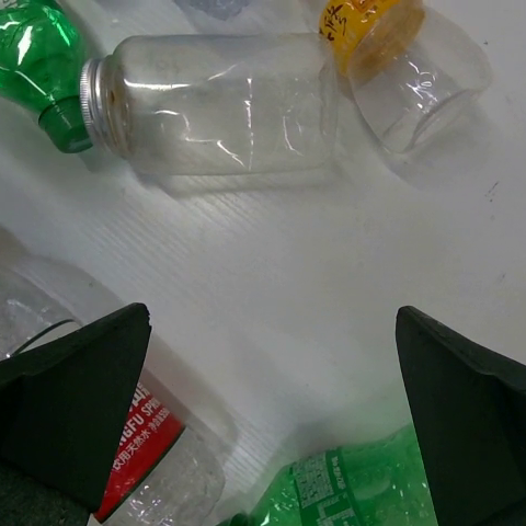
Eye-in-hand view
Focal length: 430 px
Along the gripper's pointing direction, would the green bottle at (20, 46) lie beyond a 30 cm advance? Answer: no
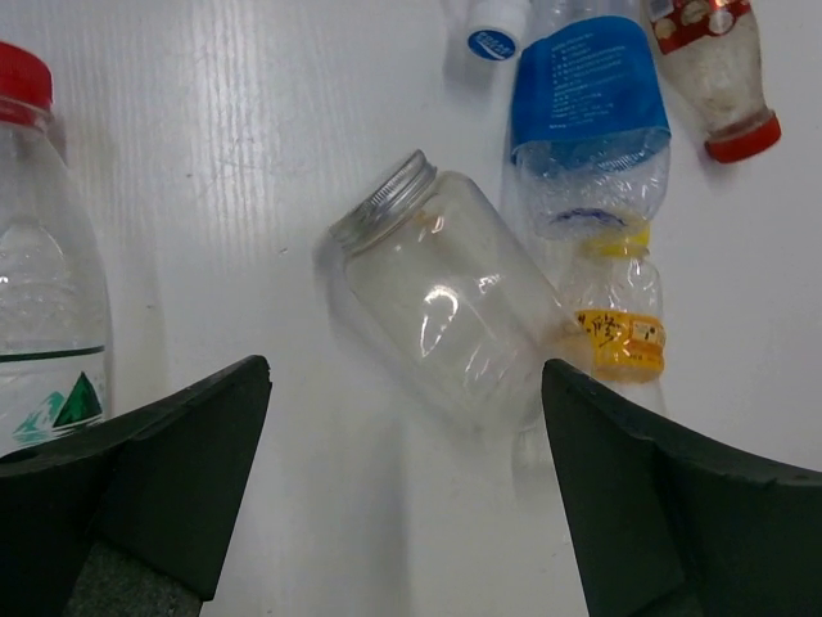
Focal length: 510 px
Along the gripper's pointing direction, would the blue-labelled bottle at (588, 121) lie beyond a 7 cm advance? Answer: yes
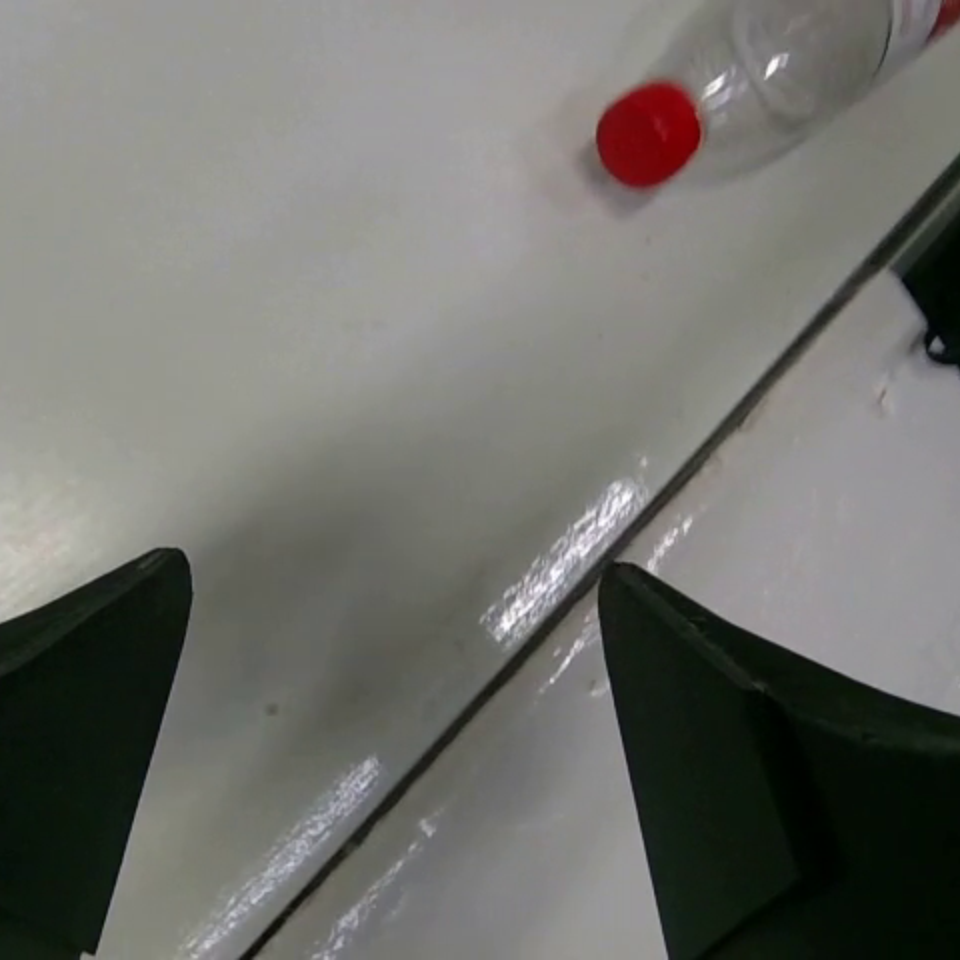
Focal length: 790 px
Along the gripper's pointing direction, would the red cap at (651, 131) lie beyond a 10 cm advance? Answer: yes
